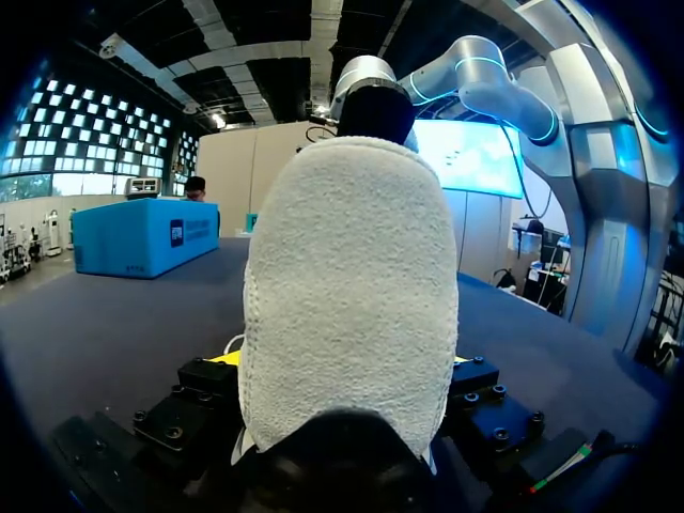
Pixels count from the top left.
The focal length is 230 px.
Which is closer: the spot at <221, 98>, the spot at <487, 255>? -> The spot at <487, 255>.
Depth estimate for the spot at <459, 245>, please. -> 2.31 m.
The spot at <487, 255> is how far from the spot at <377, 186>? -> 2.86 m.
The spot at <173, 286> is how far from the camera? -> 0.28 m.
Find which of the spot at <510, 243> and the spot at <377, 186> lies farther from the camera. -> The spot at <510, 243>.
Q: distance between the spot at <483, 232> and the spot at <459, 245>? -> 0.37 m.
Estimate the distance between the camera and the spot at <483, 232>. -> 2.24 m.
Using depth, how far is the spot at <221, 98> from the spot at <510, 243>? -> 6.40 m.
